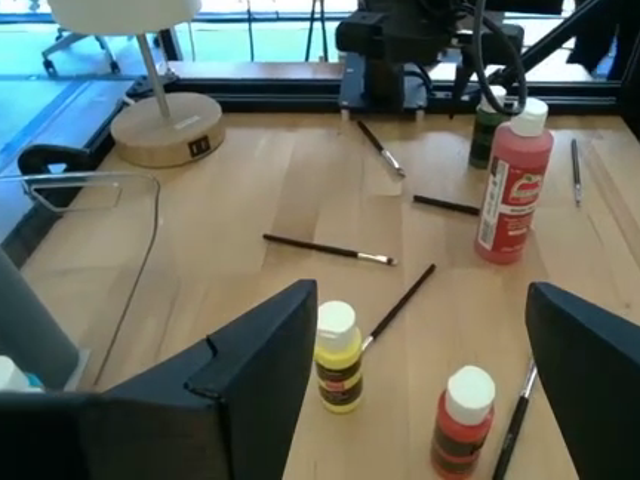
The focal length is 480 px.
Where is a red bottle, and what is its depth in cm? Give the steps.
Pixel: (522, 148)
Edge pixels: (489, 174), (541, 187)
Span in the image = √((541 − 489)² + (187 − 174)²) = 54 px
Actual span ≈ 4.6 cm
Distance from the camera = focal length × actual span ÷ span in the image = 480 × 4.6 ÷ 54 = 40.9 cm
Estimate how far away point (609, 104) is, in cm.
69.5
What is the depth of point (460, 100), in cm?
69.1
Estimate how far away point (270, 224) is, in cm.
52.4
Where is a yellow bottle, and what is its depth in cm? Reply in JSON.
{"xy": [337, 354], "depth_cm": 31.5}
